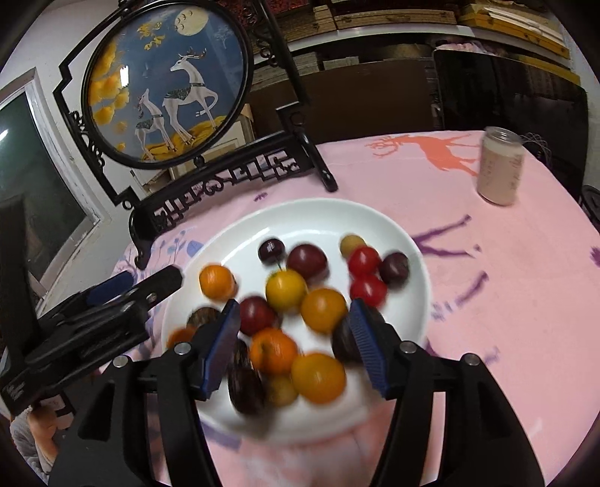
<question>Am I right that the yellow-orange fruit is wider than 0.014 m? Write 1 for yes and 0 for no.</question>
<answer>1</answer>
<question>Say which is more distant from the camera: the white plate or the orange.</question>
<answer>the white plate</answer>
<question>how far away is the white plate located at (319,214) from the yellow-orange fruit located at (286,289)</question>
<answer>around 0.119 m</answer>
